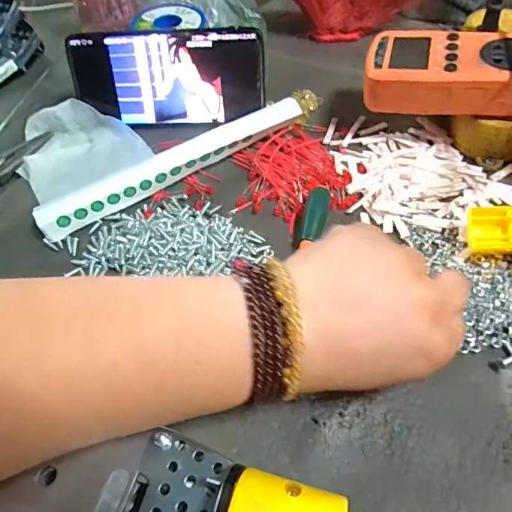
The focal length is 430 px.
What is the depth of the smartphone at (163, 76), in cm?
37.1
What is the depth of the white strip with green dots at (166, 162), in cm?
34.3
